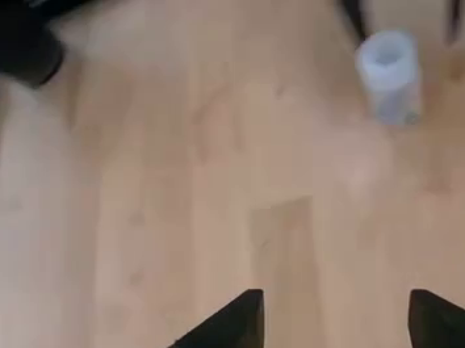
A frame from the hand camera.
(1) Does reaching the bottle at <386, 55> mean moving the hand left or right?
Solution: Looks like right.
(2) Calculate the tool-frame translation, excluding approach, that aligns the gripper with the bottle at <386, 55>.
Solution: It's 42 millimeters right and 72 millimeters up.
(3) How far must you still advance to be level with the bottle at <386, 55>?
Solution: 171 millimeters or so.
